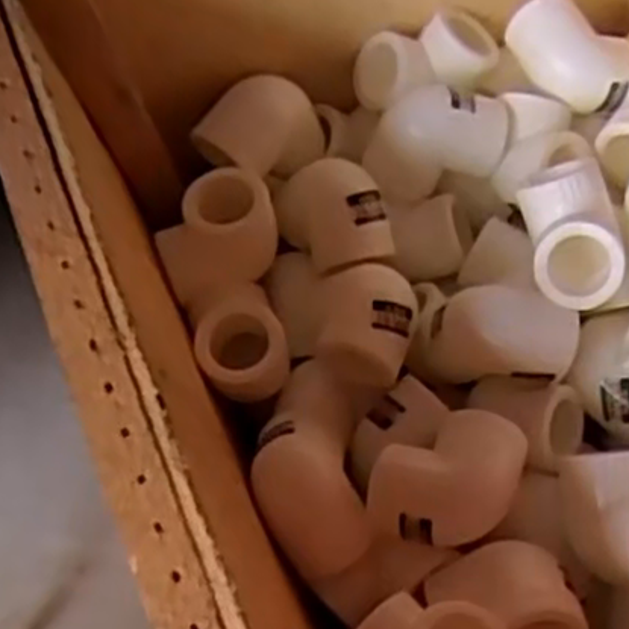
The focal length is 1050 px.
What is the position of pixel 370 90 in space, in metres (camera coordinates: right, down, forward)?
(0.026, -0.100, 0.475)

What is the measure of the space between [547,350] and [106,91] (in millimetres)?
194

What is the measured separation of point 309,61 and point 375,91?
3.2 centimetres

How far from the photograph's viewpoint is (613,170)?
449 millimetres

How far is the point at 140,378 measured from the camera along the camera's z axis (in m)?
0.276

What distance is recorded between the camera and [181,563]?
25.2cm

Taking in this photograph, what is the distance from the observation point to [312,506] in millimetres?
389

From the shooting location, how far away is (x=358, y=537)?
1.276ft

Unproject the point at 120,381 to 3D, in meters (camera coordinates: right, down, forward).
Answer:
(-0.049, 0.017, 0.276)

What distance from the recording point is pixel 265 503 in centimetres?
39.3

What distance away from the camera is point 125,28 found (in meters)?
0.415

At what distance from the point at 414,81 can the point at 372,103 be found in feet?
0.093

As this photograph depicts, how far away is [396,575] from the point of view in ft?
1.272

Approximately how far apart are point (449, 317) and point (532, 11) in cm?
14.5

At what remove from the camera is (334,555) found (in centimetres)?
38.9

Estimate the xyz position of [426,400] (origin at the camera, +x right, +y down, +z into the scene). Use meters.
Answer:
(0.045, 0.034, 0.413)
